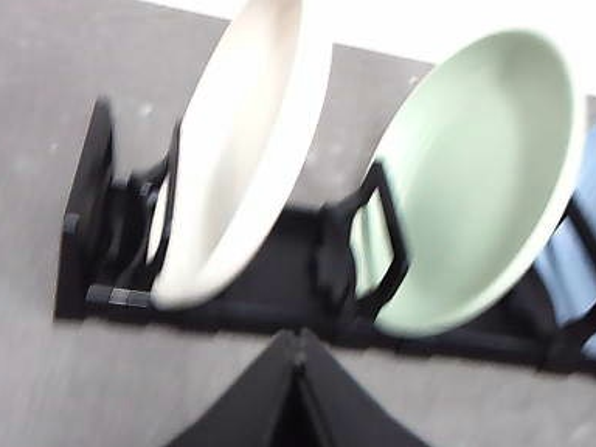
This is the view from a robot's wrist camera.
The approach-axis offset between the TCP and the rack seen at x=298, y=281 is 32.9 cm.
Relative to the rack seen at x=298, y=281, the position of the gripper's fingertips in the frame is lower.
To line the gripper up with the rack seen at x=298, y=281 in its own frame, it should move 0.2 cm to the right and 14.2 cm down.
